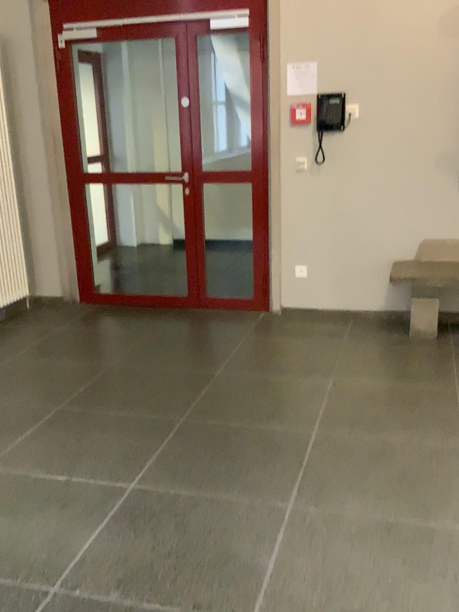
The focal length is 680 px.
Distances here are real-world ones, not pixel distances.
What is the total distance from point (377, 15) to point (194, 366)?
261cm

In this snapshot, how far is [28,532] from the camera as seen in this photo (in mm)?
2565

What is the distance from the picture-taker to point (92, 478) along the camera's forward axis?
2965 mm

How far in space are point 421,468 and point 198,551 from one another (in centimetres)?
110

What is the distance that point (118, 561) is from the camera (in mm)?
2395

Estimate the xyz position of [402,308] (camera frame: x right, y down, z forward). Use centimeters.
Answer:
(126, 2, 501)

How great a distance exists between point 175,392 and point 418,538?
178 cm

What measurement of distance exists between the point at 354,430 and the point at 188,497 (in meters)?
0.98

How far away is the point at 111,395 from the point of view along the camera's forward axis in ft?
12.7

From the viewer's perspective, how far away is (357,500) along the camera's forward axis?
2.74 meters

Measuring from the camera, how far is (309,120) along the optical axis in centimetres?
481

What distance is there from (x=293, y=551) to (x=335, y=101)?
10.9 ft

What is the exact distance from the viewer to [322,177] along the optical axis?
195 inches

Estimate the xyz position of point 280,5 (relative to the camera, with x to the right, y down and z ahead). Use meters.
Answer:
(0.35, -2.04, 4.71)

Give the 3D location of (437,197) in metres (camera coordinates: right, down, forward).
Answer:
(1.44, -0.75, 4.78)

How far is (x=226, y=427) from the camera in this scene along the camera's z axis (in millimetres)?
3449

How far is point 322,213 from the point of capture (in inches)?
197

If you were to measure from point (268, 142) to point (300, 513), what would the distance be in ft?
10.0
